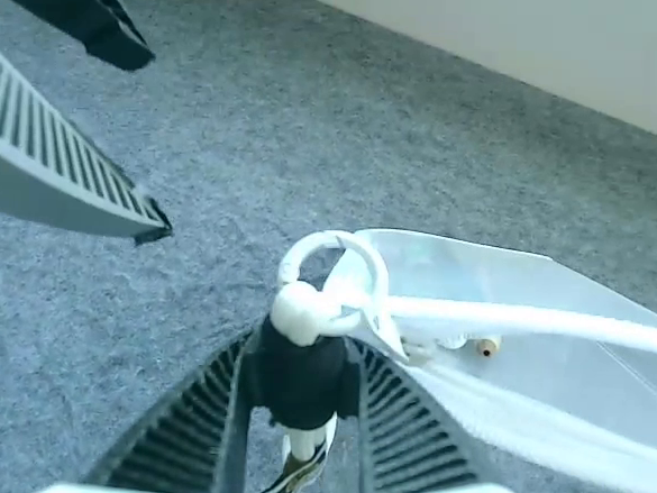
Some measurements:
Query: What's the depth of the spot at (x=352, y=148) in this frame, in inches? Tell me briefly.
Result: In camera coordinates, the spot at (x=352, y=148) has a depth of 15.1 inches.
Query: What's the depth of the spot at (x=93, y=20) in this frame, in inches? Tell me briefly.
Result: In camera coordinates, the spot at (x=93, y=20) has a depth of 5.3 inches.
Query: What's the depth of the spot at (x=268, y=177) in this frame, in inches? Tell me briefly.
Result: In camera coordinates, the spot at (x=268, y=177) has a depth of 14.0 inches.
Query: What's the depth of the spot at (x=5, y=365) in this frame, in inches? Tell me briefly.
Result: In camera coordinates, the spot at (x=5, y=365) has a depth of 10.2 inches.
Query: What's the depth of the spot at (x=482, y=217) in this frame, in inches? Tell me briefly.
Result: In camera coordinates, the spot at (x=482, y=217) has a depth of 13.9 inches.
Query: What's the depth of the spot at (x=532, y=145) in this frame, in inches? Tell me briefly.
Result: In camera coordinates, the spot at (x=532, y=145) has a depth of 16.1 inches.
